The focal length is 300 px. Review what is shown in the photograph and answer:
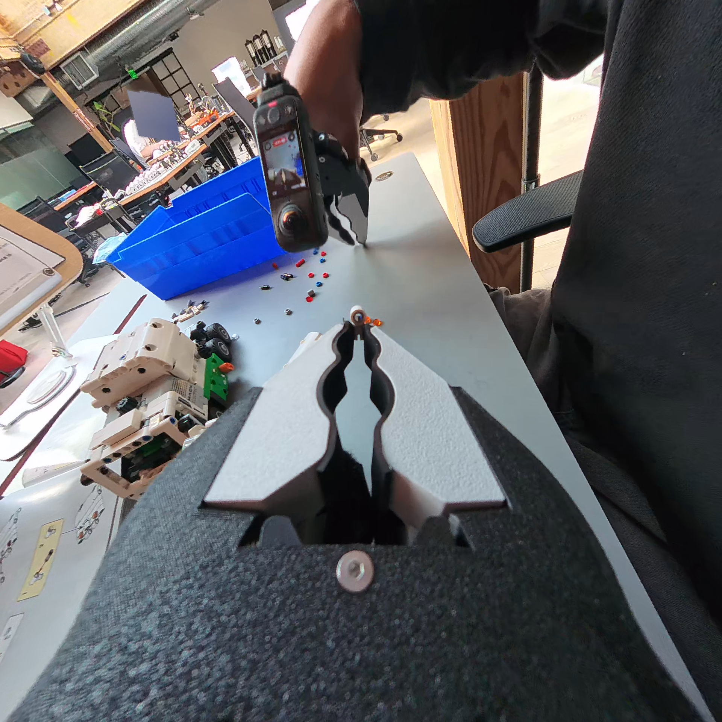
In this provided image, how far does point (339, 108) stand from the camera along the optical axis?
0.28m

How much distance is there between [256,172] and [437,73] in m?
0.41

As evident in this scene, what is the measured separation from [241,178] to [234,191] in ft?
0.10

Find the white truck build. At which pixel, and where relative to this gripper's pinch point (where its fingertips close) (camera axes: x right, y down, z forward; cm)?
[148,375], offset (-16.9, 2.6, 8.8)

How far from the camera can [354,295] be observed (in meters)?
0.35

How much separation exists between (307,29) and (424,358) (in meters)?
0.30

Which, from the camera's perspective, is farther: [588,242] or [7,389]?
[7,389]

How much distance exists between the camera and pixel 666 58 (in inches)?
6.05

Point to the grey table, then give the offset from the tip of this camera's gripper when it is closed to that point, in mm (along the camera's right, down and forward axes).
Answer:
(422, 297), offset (61, -50, 152)

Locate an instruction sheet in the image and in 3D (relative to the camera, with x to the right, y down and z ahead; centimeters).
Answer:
[43, 547], at (-27.7, 16.2, 26.4)

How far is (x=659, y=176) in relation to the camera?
0.17 meters

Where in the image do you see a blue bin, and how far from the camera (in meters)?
(207, 238), 0.465 meters

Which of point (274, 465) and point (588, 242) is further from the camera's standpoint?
point (588, 242)

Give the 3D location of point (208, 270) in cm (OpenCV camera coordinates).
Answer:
(-25.7, -15.3, 51.2)

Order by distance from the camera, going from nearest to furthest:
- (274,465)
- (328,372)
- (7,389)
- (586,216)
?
(274,465)
(328,372)
(586,216)
(7,389)

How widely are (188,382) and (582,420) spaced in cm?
36.0

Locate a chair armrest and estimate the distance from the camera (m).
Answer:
(523, 219), 0.394 m

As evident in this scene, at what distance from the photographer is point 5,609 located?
0.24m

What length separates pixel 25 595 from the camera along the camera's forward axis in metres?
0.24

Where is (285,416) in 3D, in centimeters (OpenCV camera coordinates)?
(-2.1, 1.6, 8.6)

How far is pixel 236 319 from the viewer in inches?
16.32

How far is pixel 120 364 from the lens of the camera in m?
0.23
